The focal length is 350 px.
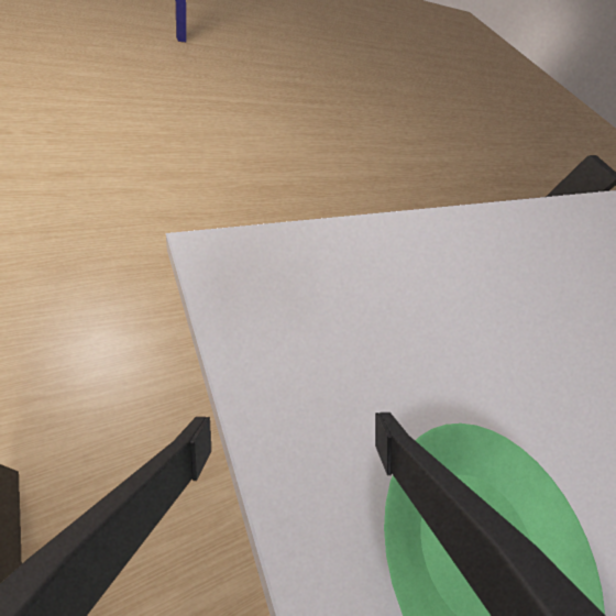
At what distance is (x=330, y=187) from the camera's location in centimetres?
168.7

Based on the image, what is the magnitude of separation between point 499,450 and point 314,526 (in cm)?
17.5

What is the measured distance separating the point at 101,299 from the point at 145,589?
0.76 m

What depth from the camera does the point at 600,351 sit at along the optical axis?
0.44 m

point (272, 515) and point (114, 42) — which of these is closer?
point (272, 515)

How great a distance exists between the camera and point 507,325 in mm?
418

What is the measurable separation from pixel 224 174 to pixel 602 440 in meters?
1.53

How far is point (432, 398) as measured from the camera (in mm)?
333

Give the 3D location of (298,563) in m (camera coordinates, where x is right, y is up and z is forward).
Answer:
(-0.006, -0.172, 0.233)

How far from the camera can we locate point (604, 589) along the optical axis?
11.00 inches

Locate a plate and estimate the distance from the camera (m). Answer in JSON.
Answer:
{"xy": [509, 494], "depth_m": 0.295}

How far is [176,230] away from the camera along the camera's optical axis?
4.214 feet

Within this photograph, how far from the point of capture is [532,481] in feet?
0.97

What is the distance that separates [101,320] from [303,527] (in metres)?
0.99

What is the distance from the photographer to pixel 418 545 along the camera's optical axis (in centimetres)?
25.4

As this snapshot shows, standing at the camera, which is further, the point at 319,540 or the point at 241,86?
the point at 241,86

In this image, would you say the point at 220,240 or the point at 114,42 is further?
the point at 114,42

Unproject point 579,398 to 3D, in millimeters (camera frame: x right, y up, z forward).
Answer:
(301, -101, 385)
